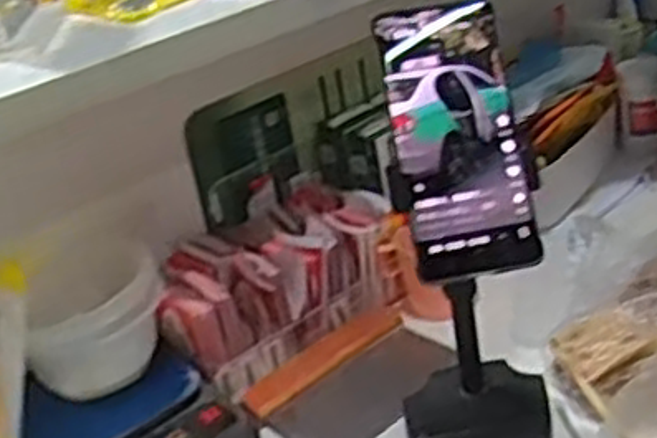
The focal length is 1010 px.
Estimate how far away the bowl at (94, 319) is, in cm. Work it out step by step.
Endpoints: (95, 240), (95, 399)
True size ~ 12.2 cm
Apparent size = 399 - 240 = 159 px
Distance from the camera = focal length * true size / apparent size = 1010 * 12.2 / 159 = 77.5 cm
